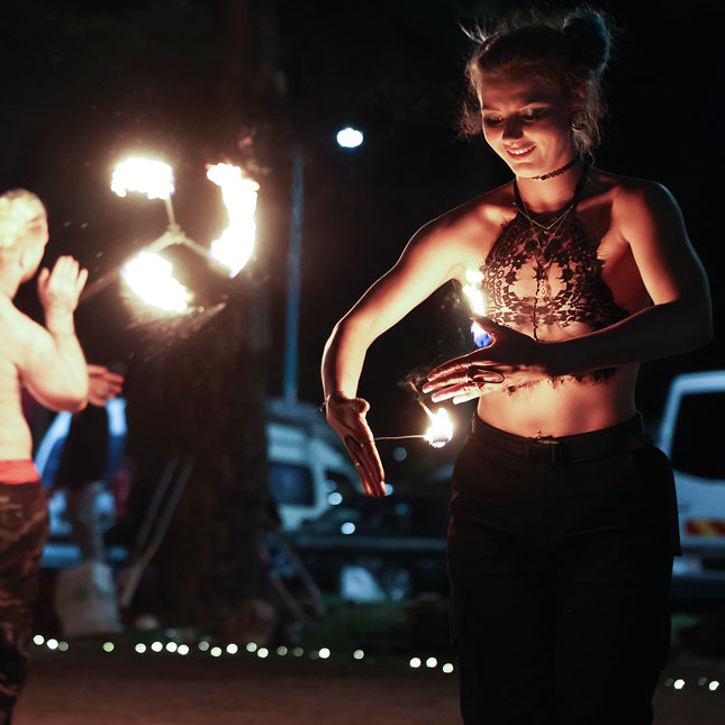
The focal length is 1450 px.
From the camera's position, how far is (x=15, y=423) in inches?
192

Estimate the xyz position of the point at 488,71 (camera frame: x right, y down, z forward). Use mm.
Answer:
(303, -701, 3504)

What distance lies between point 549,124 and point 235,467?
831 cm

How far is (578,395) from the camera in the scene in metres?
3.37

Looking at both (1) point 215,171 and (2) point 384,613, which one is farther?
(2) point 384,613

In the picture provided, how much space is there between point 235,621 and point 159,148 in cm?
383

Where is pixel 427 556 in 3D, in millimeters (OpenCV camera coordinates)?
(652, 1946, 14525)

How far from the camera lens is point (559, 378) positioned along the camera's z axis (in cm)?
338

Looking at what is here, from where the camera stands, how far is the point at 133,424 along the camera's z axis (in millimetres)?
18111

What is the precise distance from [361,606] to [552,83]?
34.7 feet

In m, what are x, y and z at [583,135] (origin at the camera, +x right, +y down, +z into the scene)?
(0.55, -0.56, 3.59)

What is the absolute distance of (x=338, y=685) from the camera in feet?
27.0

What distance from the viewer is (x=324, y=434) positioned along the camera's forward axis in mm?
19631

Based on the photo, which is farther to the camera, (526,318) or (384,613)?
(384,613)

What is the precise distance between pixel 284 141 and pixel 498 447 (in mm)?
6591

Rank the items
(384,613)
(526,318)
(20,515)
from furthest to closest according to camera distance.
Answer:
(384,613) > (20,515) > (526,318)

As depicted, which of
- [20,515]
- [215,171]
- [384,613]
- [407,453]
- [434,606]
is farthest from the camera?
[407,453]

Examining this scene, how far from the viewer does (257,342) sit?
11.4m

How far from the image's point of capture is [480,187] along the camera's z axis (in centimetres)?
963

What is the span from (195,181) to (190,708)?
3.00 meters

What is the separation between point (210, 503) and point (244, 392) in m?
0.94

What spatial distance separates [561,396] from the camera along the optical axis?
133 inches

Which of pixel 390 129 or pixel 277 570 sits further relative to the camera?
pixel 277 570
